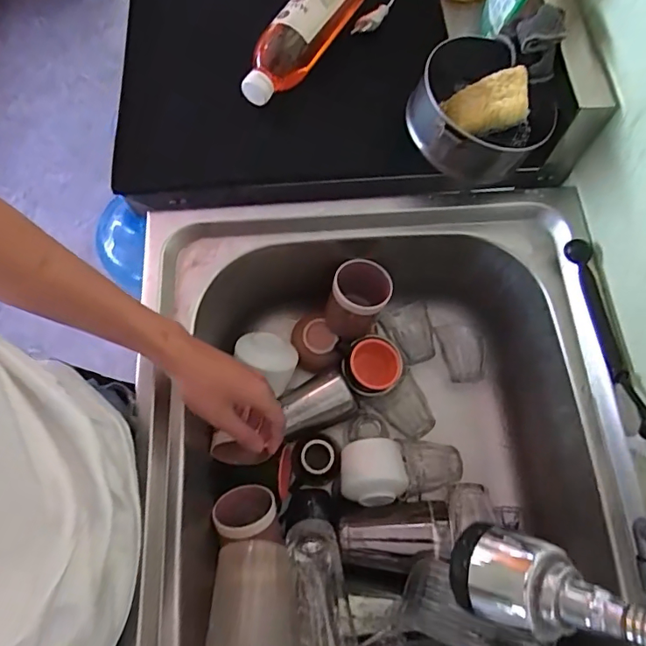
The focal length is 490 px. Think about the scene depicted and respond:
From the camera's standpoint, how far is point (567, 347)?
521 mm

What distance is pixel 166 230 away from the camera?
555 mm

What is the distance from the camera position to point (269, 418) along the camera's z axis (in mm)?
470

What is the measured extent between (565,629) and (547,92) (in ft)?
1.628

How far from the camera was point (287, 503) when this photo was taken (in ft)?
2.043

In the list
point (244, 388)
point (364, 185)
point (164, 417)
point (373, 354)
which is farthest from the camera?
point (373, 354)

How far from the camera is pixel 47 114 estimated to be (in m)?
1.591

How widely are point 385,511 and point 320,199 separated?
1.217 feet

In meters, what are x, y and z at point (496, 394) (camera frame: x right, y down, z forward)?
(0.230, 0.094, 0.648)

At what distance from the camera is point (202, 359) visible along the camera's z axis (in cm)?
44.3

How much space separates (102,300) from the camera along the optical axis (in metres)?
0.404

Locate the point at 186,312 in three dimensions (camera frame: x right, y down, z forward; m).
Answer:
(-0.150, -0.011, 0.536)

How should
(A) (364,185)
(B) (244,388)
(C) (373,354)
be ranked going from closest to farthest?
(B) (244,388) → (A) (364,185) → (C) (373,354)

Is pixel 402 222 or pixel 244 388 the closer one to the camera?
pixel 244 388

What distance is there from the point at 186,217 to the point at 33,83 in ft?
4.763

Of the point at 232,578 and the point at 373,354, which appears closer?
the point at 232,578

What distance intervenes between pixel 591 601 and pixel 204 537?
41.3 centimetres

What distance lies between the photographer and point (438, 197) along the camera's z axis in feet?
1.790

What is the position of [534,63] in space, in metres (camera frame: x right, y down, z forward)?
(0.217, -0.266, 0.502)

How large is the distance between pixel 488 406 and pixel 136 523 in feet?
1.506

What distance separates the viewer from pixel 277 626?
47.3 centimetres

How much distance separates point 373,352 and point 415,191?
20.4 cm

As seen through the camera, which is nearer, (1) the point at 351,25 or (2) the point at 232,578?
(2) the point at 232,578
